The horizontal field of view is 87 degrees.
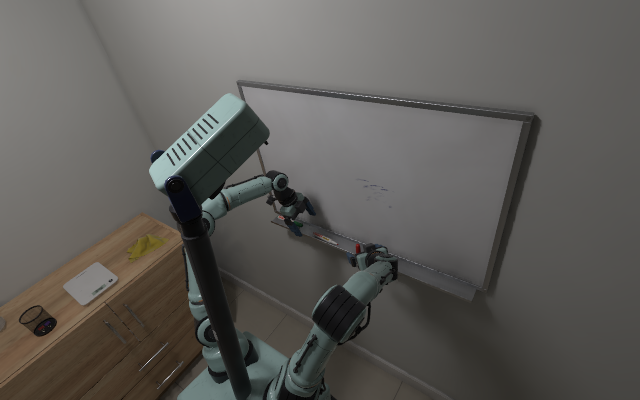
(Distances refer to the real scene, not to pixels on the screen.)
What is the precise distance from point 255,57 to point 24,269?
1492mm

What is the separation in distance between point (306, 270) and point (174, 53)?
1.126 metres

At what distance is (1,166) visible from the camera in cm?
140.9

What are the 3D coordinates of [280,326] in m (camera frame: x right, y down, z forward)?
(-0.251, 0.804, 2.145)

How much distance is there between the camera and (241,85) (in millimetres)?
1161

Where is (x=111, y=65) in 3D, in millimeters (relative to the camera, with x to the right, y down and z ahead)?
(-1014, -654, 1641)

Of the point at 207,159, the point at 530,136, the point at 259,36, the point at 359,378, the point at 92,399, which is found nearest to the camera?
the point at 207,159

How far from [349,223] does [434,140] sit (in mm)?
504

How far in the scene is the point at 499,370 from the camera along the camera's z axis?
1.276m

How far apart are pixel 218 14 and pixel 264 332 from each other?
1.776 meters

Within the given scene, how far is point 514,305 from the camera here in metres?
1.045

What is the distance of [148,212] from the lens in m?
2.002

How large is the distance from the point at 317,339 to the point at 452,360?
0.995 m

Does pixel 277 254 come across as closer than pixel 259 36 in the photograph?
No

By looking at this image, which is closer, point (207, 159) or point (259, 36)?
point (207, 159)

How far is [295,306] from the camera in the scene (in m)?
2.078

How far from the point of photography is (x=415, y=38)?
0.757 m

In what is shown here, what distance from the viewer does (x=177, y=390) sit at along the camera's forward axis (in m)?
1.918

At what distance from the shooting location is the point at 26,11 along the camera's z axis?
4.419 feet

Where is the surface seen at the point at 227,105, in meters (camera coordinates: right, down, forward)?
(-0.167, -0.170, 0.608)

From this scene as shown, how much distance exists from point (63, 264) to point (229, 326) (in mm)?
1388

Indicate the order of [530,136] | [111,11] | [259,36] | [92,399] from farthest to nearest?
[92,399] > [111,11] > [259,36] > [530,136]
